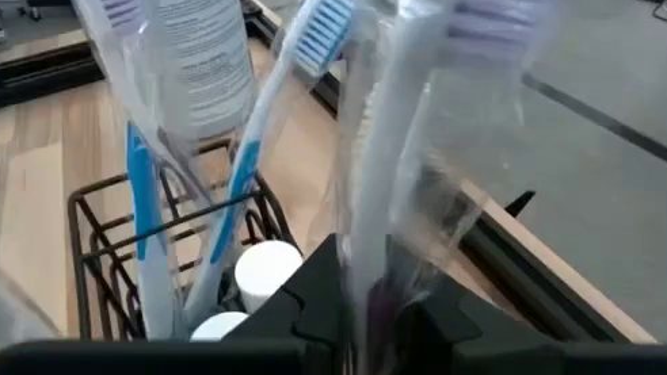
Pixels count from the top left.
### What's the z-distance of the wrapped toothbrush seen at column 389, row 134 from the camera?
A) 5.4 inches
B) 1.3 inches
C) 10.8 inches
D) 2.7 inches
D) 2.7 inches

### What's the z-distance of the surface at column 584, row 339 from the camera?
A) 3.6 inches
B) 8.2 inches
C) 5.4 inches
B) 8.2 inches

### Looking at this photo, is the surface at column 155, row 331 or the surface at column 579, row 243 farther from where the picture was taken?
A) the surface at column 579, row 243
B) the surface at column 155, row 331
A) the surface at column 579, row 243

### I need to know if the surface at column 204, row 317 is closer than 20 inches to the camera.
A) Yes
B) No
A) Yes

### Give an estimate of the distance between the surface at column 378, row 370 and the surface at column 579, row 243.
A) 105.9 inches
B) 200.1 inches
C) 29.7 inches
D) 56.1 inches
D) 56.1 inches

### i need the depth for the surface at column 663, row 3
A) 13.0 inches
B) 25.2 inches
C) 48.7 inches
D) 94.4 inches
D) 94.4 inches

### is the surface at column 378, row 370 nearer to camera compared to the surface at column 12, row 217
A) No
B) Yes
B) Yes

